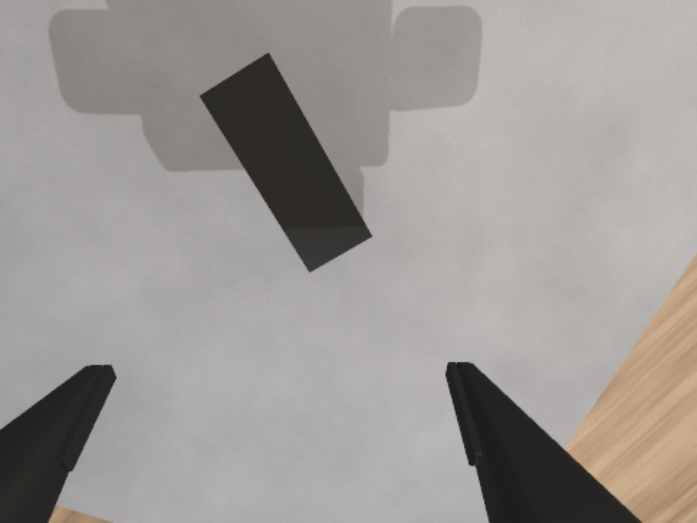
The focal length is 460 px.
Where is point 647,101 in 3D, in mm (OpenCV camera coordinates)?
(116, -62, 184)

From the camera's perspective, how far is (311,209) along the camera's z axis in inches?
6.04

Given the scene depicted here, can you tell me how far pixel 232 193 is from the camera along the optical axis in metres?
0.18

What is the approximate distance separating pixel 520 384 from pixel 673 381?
2.90 inches

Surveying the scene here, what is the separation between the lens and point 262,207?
7.13 inches

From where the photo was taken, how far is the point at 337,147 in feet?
0.58

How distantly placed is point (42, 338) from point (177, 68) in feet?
0.40

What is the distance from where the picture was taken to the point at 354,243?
0.516 feet

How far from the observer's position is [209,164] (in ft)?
0.58

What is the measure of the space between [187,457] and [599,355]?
0.19 metres

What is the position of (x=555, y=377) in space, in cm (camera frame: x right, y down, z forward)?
(9.4, 5.3, 21.1)

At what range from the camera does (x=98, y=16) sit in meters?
0.16

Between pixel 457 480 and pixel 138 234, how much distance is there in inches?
7.17

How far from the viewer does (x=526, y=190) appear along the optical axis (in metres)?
0.19

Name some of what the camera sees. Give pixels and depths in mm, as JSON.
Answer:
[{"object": "block", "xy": [286, 163], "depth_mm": 149}]
